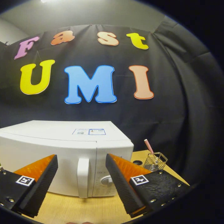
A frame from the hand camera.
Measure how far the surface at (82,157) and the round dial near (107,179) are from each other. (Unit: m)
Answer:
0.091 meters
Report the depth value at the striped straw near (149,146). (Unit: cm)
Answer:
41.6 centimeters
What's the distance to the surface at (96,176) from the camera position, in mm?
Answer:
180 millimeters
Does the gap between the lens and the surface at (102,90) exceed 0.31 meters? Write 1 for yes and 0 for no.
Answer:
1
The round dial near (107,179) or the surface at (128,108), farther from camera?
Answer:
The surface at (128,108)
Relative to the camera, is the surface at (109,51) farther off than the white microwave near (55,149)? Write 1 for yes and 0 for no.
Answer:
1
